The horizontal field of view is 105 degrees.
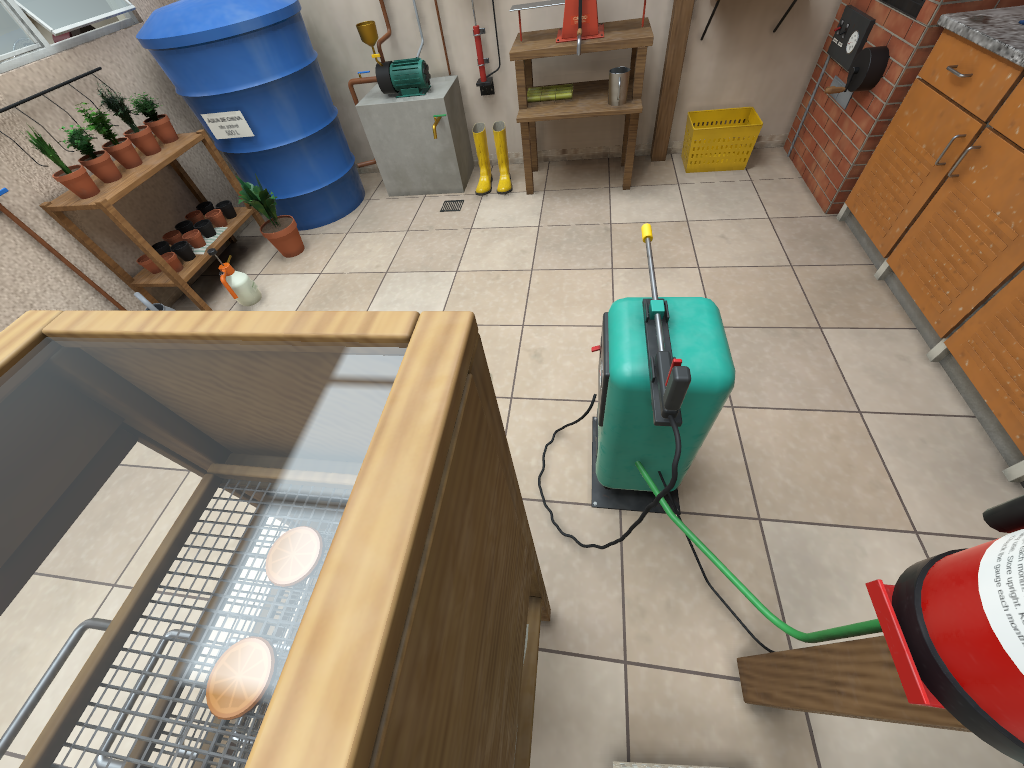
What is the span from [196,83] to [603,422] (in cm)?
281.6

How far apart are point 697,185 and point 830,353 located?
1506mm

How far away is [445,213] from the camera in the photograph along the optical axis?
2.757 meters

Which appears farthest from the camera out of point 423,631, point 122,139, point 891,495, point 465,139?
point 465,139

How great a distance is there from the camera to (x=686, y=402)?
898 mm

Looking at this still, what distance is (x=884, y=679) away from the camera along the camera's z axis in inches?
22.62

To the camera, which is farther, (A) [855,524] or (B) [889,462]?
(B) [889,462]

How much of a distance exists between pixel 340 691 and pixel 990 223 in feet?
7.223

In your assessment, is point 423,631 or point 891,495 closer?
point 423,631

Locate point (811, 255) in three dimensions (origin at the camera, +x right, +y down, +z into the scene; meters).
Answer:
(1.570, -0.673, 2.054)

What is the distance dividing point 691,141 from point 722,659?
9.242ft

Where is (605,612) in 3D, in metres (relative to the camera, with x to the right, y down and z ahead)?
(0.286, 0.698, 1.197)

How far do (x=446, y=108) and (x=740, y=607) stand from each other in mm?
2964

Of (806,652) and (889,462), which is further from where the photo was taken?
(889,462)

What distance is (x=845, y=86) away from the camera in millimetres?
1954

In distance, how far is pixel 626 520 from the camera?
1.354 m

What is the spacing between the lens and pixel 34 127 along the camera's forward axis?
182.7 cm

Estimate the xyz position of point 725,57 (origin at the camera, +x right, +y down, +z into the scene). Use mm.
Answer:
(1324, -2024, 2429)

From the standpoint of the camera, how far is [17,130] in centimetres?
177.3

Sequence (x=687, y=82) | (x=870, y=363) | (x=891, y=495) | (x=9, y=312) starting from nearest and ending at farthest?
(x=891, y=495)
(x=870, y=363)
(x=9, y=312)
(x=687, y=82)

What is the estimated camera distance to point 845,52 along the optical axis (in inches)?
81.72

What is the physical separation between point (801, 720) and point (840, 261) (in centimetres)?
202.1

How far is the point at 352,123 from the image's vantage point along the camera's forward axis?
3017 millimetres
